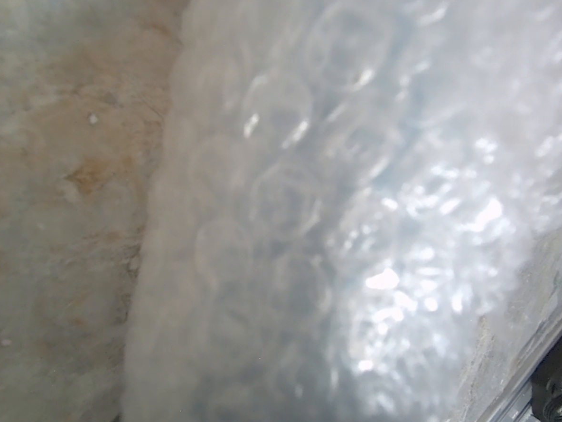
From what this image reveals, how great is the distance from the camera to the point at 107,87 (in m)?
0.067

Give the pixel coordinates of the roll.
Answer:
[315, 199]

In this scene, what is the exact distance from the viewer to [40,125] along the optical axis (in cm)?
6.3

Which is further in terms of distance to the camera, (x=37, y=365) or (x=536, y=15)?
(x=37, y=365)

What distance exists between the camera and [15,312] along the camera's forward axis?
0.070 m

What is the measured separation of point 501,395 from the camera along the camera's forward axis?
25.0 centimetres

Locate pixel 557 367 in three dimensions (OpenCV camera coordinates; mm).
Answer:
(222, 117, 270)

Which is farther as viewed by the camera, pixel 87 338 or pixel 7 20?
pixel 87 338

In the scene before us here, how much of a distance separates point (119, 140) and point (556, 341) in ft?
1.165

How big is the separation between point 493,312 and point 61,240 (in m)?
0.232

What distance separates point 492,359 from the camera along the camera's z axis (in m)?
0.226

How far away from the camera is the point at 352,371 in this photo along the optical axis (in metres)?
0.055

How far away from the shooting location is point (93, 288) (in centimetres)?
7.7

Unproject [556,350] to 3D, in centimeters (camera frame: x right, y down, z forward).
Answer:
(22.6, 10.6, 27.6)

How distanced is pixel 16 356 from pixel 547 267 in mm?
291

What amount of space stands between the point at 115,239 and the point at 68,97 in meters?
0.032

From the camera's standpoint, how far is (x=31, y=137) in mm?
63
